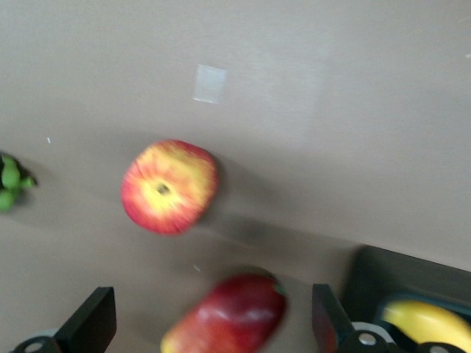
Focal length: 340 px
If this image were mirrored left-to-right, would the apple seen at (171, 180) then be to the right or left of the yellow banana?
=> Right.
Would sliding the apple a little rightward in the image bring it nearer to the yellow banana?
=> Yes.
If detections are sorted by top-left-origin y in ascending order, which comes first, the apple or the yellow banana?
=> The apple.
